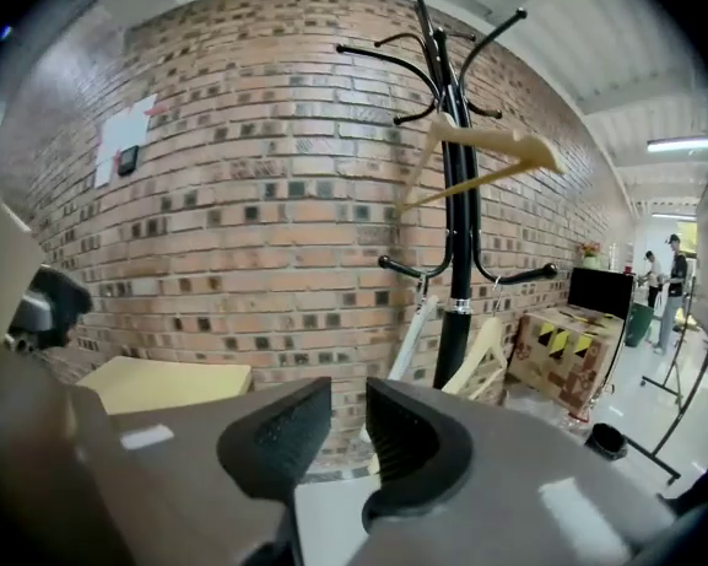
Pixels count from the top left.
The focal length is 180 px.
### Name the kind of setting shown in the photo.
An indoor room with a brick wall

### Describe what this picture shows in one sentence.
A wide-angle view past an open gripper shows a black coat stand with hangers in front of a brick wall, with a patterned box and people in the background at right.

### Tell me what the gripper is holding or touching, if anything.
The gripper isn't holding anything; its jaws are open and empty.

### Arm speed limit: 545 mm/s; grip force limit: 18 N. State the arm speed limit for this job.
545 mm/s

### Estimate the camera's range to point (450, 356). Reply in plain English.
The camera is 29.7 centimeters from point (450, 356).

